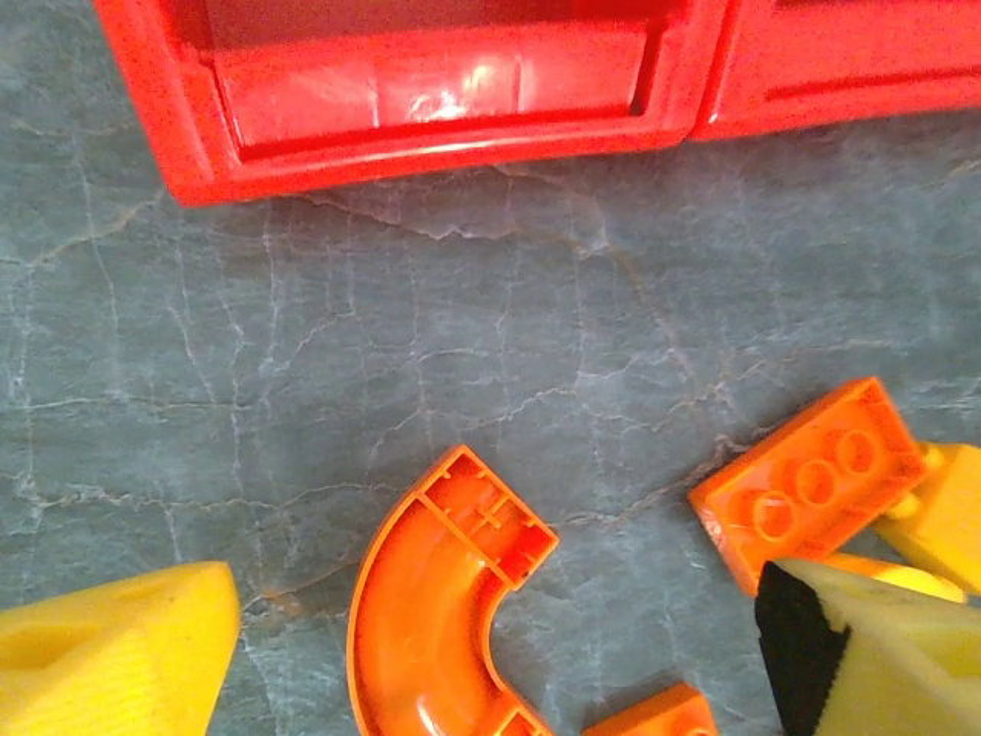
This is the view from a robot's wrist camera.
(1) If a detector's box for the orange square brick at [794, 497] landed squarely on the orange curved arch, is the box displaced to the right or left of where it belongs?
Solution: left
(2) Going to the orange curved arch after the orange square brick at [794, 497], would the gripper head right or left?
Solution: left
